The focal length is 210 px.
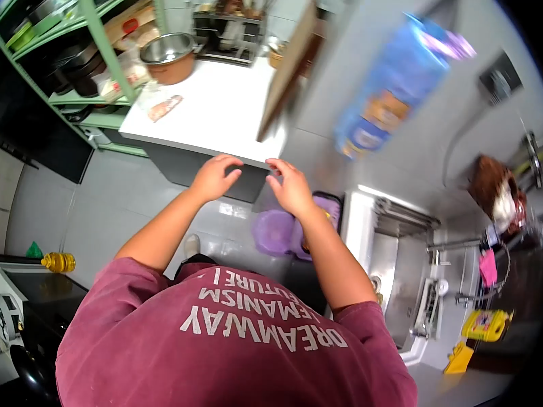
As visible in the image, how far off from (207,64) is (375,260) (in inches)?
46.18

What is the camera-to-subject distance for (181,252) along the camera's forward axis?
1.26 m

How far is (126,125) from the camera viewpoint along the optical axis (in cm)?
61.1

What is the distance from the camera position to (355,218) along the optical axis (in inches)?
27.38

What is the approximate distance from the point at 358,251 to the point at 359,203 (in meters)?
0.17

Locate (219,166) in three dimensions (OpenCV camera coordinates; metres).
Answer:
(-0.106, -0.076, 0.415)

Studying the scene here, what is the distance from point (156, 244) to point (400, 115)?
43.4cm

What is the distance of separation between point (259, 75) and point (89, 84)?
0.77 m

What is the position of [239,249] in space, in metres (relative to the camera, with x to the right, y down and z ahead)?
(-0.219, 0.321, 1.423)

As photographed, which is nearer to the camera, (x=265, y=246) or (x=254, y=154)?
(x=254, y=154)

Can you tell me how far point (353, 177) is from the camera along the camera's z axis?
28.06 inches

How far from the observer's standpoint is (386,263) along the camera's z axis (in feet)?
2.96

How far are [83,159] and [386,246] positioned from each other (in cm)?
207.0

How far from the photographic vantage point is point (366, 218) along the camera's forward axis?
0.71 metres

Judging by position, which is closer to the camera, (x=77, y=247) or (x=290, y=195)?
(x=290, y=195)

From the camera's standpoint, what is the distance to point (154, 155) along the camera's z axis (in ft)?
2.92

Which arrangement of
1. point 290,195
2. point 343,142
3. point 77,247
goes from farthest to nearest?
point 77,247 → point 290,195 → point 343,142

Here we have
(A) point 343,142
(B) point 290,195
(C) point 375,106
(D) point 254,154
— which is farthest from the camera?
(D) point 254,154

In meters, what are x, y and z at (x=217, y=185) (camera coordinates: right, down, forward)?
(-0.108, -0.035, 0.406)

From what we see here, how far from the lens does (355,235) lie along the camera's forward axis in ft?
2.25

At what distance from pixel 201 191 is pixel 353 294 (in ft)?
1.13

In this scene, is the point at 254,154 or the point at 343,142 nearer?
the point at 343,142

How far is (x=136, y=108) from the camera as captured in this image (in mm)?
617
